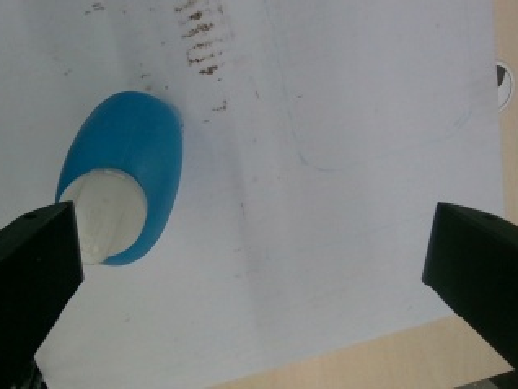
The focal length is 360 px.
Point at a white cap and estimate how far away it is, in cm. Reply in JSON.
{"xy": [119, 181], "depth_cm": 13.4}
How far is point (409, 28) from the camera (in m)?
0.32
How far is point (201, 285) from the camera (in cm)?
34.7
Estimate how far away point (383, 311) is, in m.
0.37
